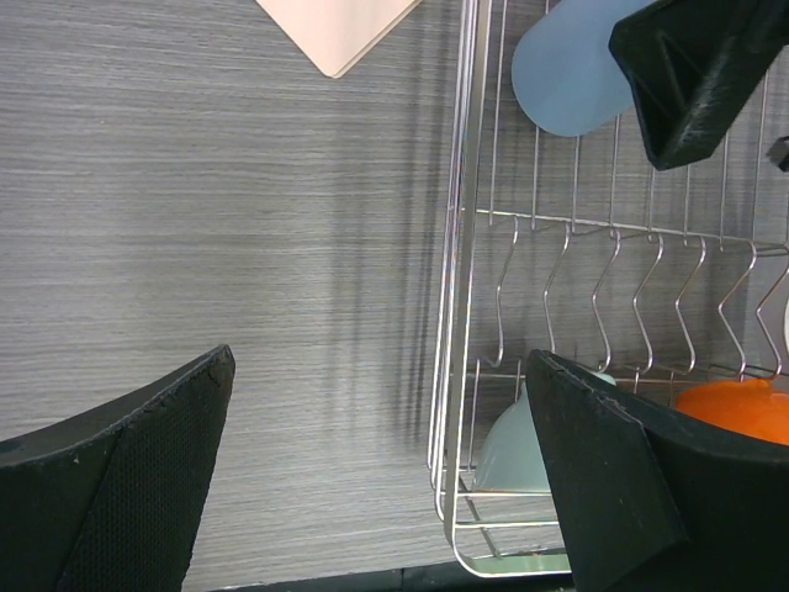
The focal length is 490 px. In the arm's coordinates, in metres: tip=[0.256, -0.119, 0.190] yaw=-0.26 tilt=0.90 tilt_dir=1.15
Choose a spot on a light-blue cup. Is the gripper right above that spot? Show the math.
Light-blue cup: pixel (571, 86)
Spot straight below the gripper: (334, 326)
Gap right in the image ≈ 0.126 m
Gap up in the image ≈ 0.139 m
Image right, in the arm's axes = (cos(yaw), sin(yaw)) = (cos(-0.26), sin(-0.26)) = (0.966, -0.257)
Image up, in the arm's axes = (-sin(yaw), cos(yaw)) = (0.257, 0.966)
Move = gap right × image right + gap up × image up = 0.126 × (0.966, -0.257) + 0.139 × (0.257, 0.966) = (0.157, 0.102) m
New position = tip + move = (0.256, -0.119) + (0.157, 0.102) = (0.413, -0.017) m
Length of the move = √(0.157² + 0.102²) = 0.187 m
Lined up (within 0.02 m)? 0.187 ≥ 0.02, so no
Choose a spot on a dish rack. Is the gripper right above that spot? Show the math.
Dish rack: pixel (625, 268)
Spot straight below the gripper: (334, 326)
Gap right in the image ≈ 0.218 m
Gap up in the image ≈ 0.043 m
Image right, in the arm's axes = (cos(yaw), sin(yaw)) = (cos(-0.26), sin(-0.26)) = (0.966, -0.257)
Image up, in the arm's axes = (-sin(yaw), cos(yaw)) = (0.257, 0.966)
Move = gap right × image right + gap up × image up = 0.218 × (0.966, -0.257) + 0.043 × (0.257, 0.966) = (0.222, -0.014) m
New position = tip + move = (0.256, -0.119) + (0.222, -0.014) = (0.478, -0.133) m
Length of the move = √(0.222² + (-0.014)²) = 0.222 m
Lined up (within 0.02 m)? 0.222 ≥ 0.02, so no
